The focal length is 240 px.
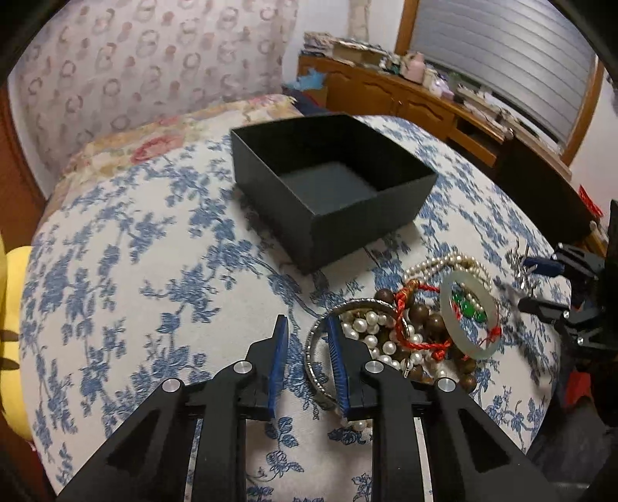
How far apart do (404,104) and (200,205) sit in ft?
4.91

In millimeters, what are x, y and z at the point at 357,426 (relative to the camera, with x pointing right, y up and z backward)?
(27, -90, -106)

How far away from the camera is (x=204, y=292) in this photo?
0.15 meters

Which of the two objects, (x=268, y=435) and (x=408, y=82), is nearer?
(x=268, y=435)

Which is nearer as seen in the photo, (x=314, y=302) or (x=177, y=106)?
(x=314, y=302)

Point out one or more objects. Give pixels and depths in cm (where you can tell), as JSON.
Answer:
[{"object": "pale jade bangle", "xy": [469, 318]}, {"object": "yellow soft toy", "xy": [11, 309]}, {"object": "open black box", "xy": [332, 185], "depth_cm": 22.5}, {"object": "silver bangle", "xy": [310, 346]}, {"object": "wooden sideboard", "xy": [406, 100], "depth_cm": 111.8}]

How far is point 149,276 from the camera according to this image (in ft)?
0.48

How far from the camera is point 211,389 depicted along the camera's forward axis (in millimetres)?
62

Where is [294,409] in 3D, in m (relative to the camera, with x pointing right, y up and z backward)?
(-0.008, -0.081, -0.113)

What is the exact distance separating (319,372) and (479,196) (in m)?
0.33

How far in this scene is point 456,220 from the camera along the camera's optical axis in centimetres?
22.6

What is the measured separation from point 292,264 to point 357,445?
0.417ft

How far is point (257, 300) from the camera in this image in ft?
0.49

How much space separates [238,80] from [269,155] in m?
2.00

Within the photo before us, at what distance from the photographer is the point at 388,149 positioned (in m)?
0.20

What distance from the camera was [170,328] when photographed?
0.424ft

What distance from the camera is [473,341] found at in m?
0.14

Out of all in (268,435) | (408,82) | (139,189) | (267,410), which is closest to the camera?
(267,410)
